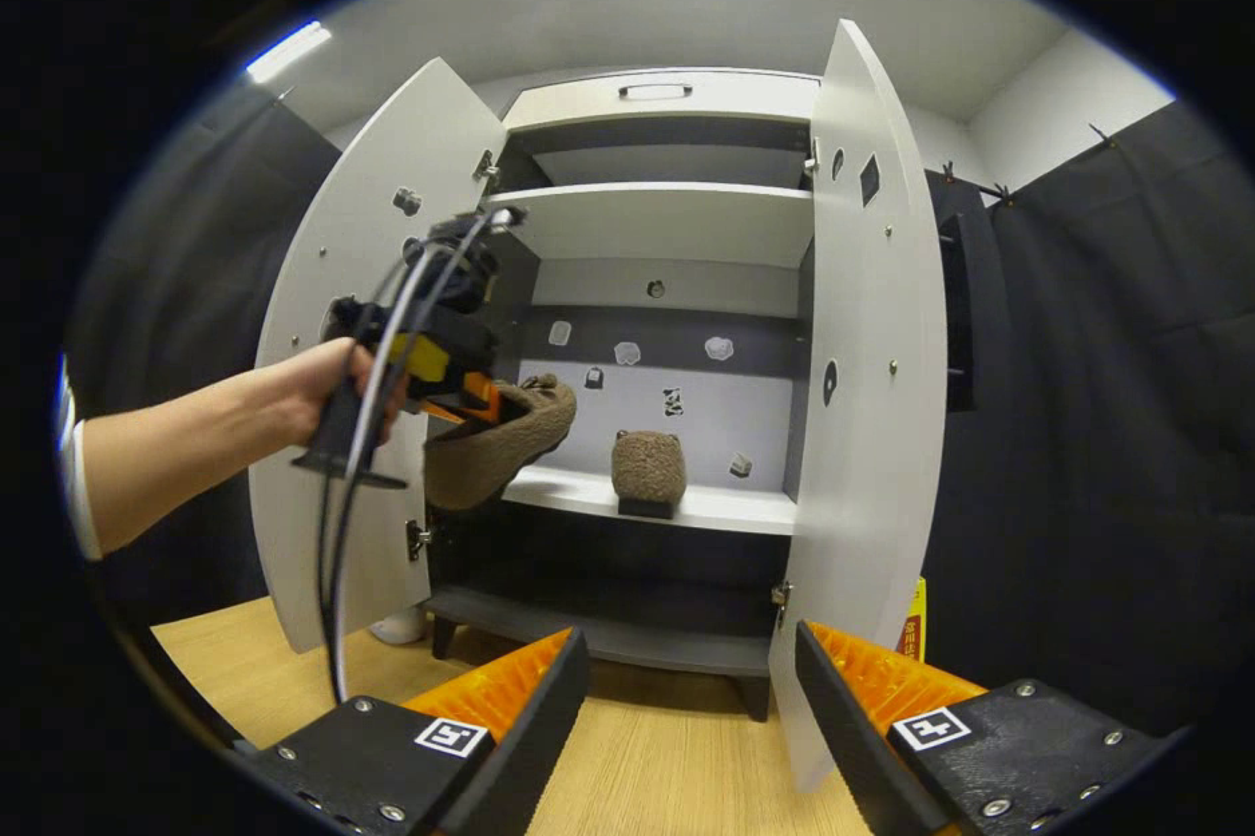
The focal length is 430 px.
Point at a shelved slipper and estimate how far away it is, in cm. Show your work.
Location: (646, 468)
Endpoints: (612, 474), (685, 474)
Span in pixels = 685 − 612 = 73 px
Real span ≈ 7.0 cm
Depth = focal length × real span / span in pixels = 430 × 7.0 / 73 = 41.2 cm
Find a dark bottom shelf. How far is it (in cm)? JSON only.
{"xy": [616, 633], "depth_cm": 46.1}
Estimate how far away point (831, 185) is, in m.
0.347
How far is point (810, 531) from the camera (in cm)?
35.5
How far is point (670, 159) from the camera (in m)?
0.570
